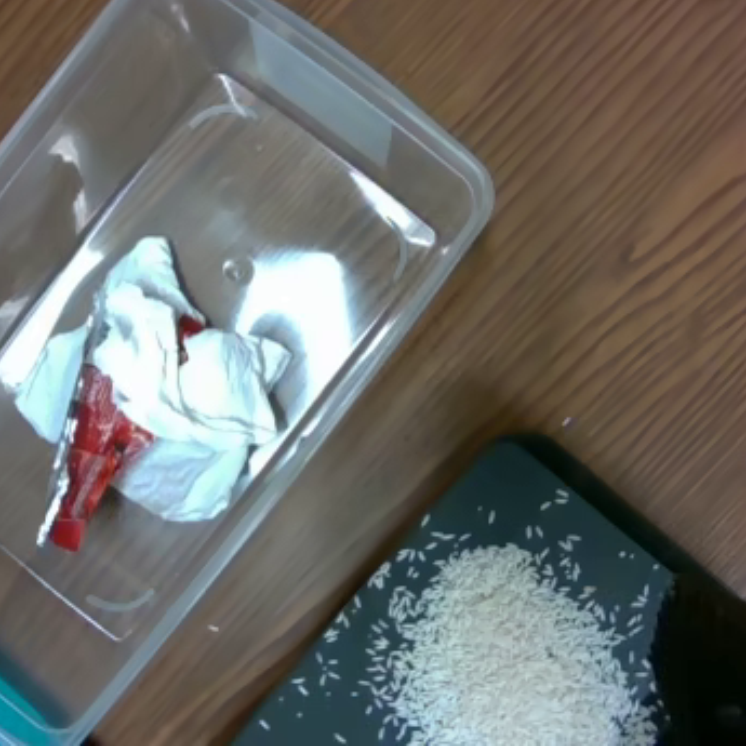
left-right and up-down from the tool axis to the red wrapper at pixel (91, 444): 116 millimeters left / 120 millimeters down
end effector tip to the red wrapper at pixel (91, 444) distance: 288 millimeters
